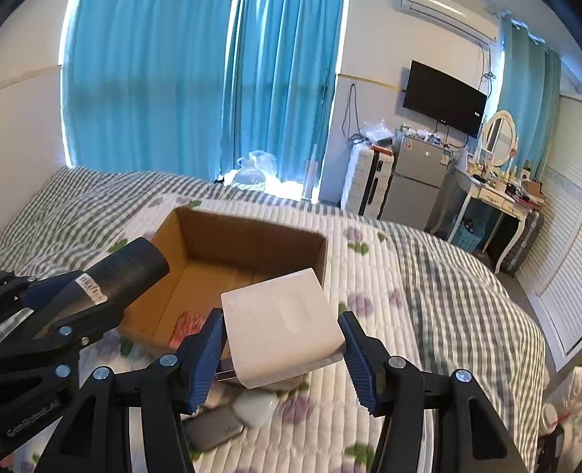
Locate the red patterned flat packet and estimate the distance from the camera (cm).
(184, 323), 30cm

